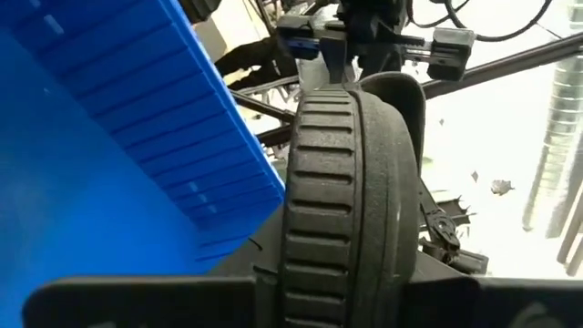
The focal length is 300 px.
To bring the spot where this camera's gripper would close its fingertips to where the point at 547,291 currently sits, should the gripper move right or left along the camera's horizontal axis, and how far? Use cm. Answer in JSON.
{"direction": "right", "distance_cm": 2.0}

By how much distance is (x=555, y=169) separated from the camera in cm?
257.7

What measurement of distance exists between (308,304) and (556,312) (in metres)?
0.038

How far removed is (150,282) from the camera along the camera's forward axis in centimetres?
3.5

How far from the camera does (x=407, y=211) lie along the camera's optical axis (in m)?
0.065

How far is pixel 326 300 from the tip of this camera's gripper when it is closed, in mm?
52

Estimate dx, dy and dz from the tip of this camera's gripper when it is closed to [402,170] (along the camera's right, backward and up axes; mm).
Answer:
(15, 41, 18)

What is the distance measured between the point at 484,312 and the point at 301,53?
336 mm

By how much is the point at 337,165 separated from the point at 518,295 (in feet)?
0.129

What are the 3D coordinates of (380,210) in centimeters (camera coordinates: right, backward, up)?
(1.9, -6.3, -0.9)

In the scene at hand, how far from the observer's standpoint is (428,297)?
0.148ft

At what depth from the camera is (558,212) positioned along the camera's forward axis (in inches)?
108.23

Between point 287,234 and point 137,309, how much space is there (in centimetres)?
3.1

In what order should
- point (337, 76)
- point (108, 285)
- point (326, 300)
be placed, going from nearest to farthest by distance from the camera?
point (108, 285), point (326, 300), point (337, 76)

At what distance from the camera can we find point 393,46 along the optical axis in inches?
11.47

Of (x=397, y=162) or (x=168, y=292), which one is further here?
(x=397, y=162)

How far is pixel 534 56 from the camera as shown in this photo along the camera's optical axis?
1.678 feet

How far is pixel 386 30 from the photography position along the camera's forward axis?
10.89 inches

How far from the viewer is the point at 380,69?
30.4cm

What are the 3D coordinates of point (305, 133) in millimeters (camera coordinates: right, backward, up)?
(3, -72, 8)

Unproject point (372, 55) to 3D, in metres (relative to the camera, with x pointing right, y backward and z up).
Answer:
(0.081, -0.302, 0.114)

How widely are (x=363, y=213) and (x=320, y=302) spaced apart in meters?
0.020

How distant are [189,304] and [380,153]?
0.167ft

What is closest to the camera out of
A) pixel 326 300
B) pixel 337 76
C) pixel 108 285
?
pixel 108 285

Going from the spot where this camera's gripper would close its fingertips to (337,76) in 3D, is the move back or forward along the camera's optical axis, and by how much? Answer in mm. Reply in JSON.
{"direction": "forward", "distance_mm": 206}

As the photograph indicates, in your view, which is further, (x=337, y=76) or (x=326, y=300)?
(x=337, y=76)

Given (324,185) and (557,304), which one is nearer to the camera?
(557,304)
